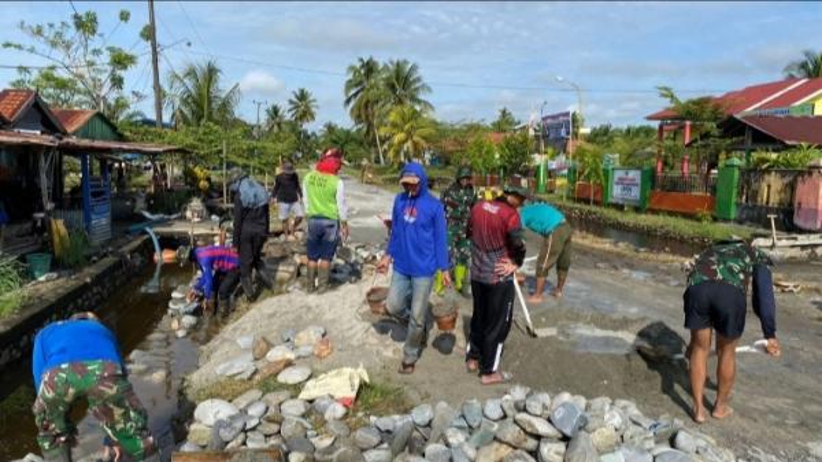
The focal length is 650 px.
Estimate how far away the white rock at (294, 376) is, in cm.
585.5
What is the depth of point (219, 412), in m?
5.289
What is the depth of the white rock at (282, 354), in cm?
637.9
